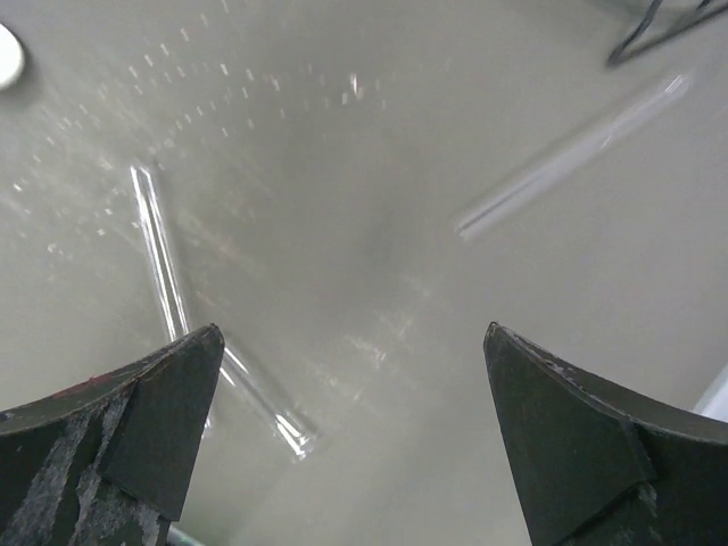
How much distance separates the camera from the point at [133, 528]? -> 9.1 cm or so.
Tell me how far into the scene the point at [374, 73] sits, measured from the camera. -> Somewhere near 27.9 cm.
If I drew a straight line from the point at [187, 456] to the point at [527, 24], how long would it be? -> About 30.6 cm.
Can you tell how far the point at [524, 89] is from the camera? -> 28.6 cm.
